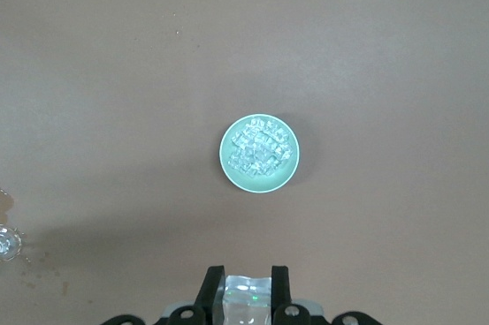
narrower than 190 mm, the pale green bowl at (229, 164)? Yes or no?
Yes
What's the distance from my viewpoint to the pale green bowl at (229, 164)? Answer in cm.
60.1
